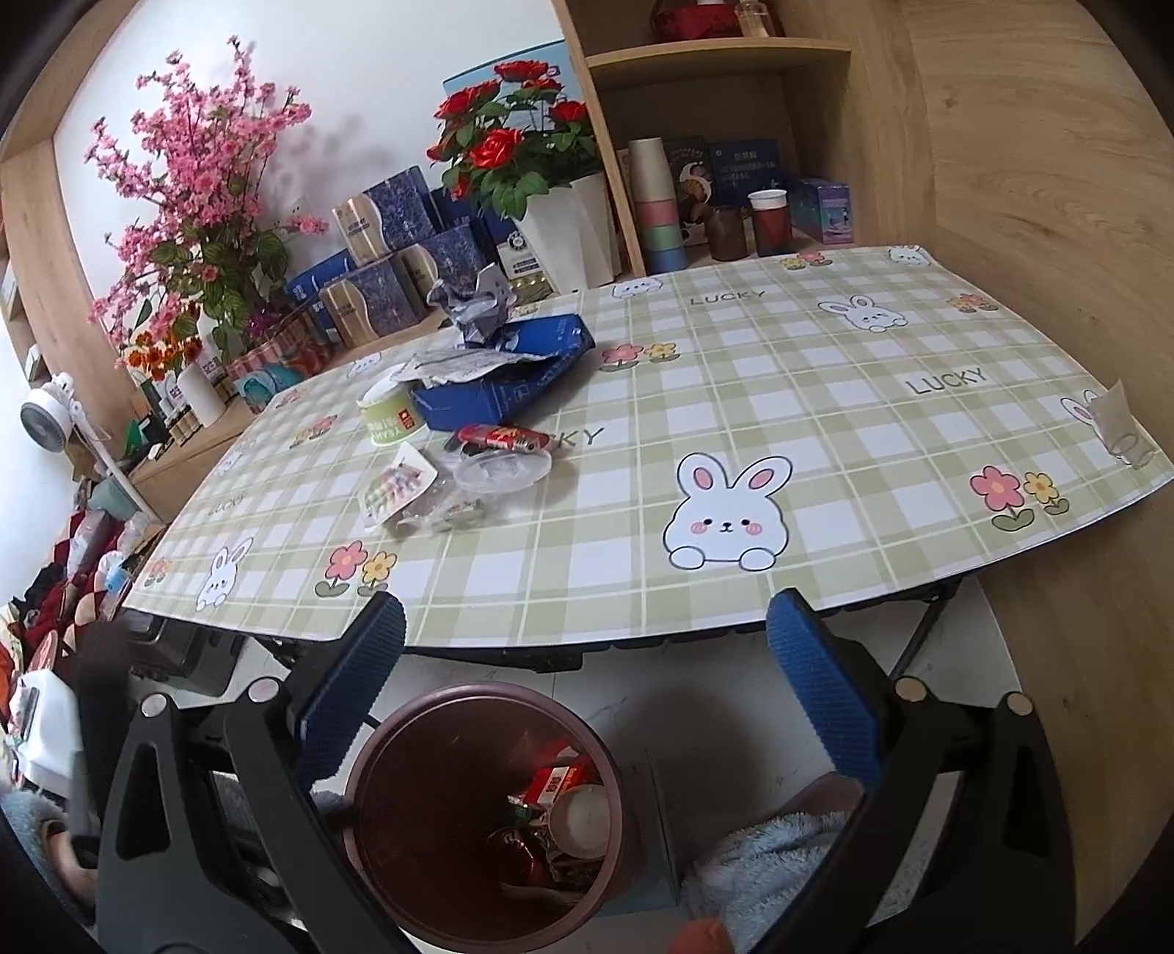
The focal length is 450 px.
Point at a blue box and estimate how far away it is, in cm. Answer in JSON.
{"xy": [491, 398], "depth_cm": 35.0}
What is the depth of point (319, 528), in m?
0.357
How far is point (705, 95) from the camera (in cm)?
67.9
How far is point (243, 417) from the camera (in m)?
0.918
